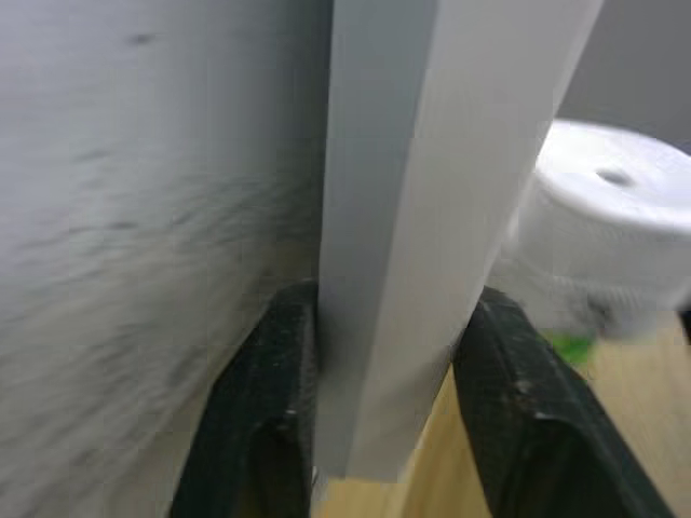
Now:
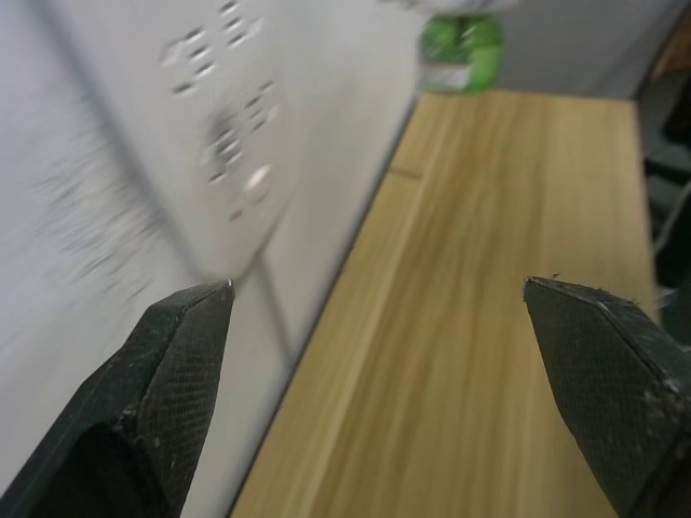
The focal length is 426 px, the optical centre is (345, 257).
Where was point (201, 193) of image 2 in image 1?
hidden
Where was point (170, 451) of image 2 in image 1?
on the gripper
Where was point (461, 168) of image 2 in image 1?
hidden
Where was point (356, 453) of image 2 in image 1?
out of view
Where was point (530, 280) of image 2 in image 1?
on the gripper
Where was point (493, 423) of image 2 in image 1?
out of view
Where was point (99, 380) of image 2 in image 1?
on the gripper
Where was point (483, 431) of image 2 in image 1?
out of view
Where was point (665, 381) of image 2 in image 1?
on the gripper
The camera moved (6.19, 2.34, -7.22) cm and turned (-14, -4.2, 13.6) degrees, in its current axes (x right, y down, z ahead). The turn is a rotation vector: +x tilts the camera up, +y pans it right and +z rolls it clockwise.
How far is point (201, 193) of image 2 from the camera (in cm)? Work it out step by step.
Same point in image 1: hidden, so can't triangulate
Estimated depth ≈ 18.0 cm
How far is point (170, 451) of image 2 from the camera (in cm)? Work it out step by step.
Same point in image 1: it moves with the camera, so can't triangulate
Estimated depth ≈ 6.6 cm
